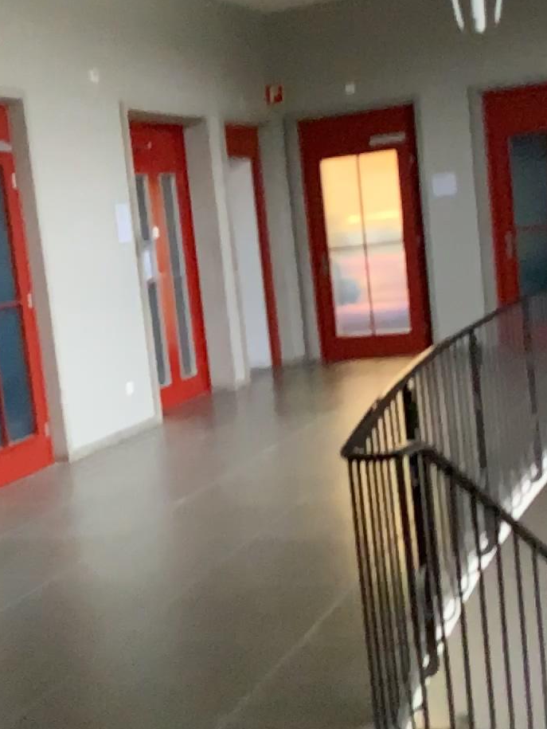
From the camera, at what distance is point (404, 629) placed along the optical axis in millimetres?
3631

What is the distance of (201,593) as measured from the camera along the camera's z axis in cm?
498

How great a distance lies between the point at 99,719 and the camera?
3.80 meters

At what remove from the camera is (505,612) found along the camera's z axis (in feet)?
11.8
